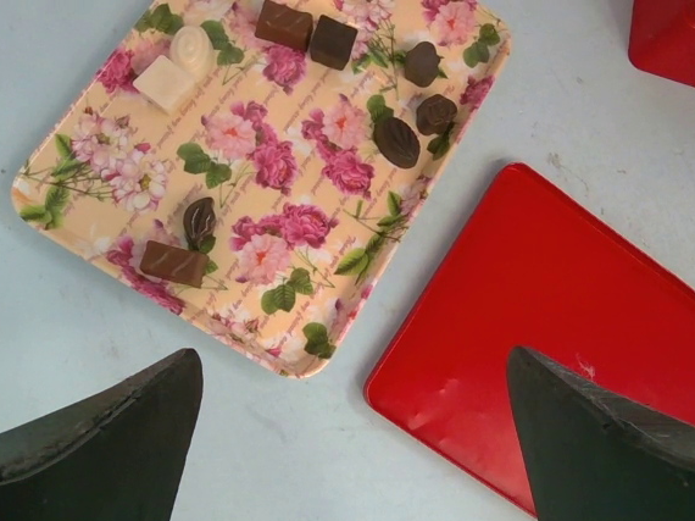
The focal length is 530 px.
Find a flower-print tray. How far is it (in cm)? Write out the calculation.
Position in the image: (261, 147)
Edge pixels: (127, 39), (416, 211)
Span in the image = √((416 − 127)² + (211 − 39)²) = 336 px
Actual span ≈ 21.4 cm
Distance = focal length × actual span ÷ span in the image = 530 × 21.4 ÷ 336 = 33.8 cm
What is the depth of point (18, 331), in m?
0.306
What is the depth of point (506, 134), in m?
0.382
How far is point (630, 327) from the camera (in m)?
0.376
